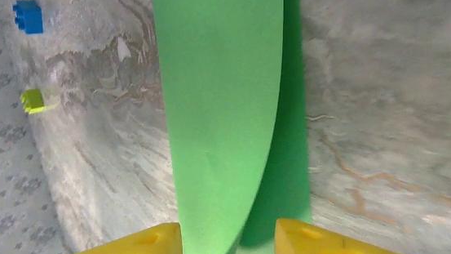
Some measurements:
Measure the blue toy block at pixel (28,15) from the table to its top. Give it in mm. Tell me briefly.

I'd say 23 mm.

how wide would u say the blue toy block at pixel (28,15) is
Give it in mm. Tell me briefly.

It's about 30 mm across.

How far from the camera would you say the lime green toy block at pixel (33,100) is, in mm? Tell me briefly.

Estimated at 493 mm.

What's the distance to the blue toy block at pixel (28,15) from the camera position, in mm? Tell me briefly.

About 377 mm.

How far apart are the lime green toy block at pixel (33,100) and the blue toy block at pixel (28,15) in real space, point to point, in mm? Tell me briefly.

164 mm

